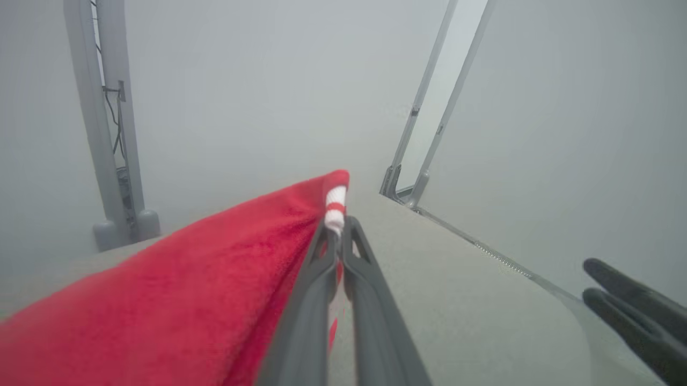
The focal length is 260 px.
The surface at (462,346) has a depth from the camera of 31.3 centimeters.
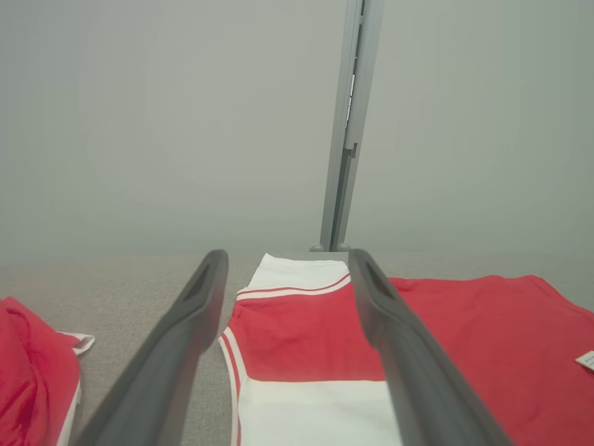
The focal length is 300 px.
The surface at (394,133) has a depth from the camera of 72.3 centimeters.
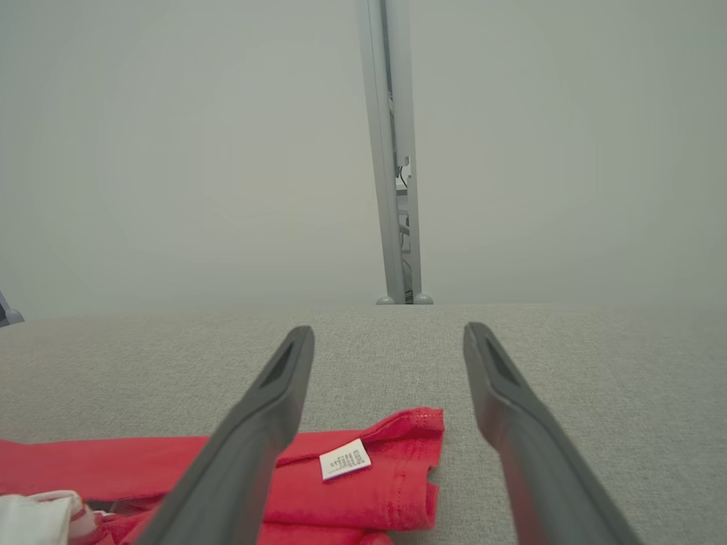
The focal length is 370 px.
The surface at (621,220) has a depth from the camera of 60.5 centimeters.
